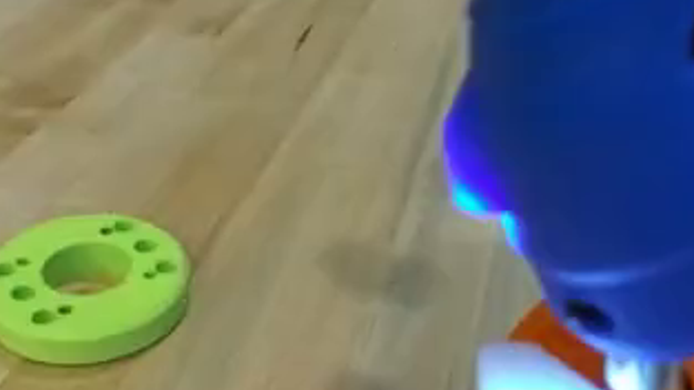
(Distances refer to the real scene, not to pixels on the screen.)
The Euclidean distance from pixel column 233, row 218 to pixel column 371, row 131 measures 133 mm.
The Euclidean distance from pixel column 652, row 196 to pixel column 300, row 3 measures 660 mm.
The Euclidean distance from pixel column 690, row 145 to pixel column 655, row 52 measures 10 mm.
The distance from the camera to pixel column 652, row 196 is 78 mm.
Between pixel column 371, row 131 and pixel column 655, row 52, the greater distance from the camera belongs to pixel column 371, row 131.
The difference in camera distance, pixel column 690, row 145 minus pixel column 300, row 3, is -639 mm.
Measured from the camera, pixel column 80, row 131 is 516 mm away.
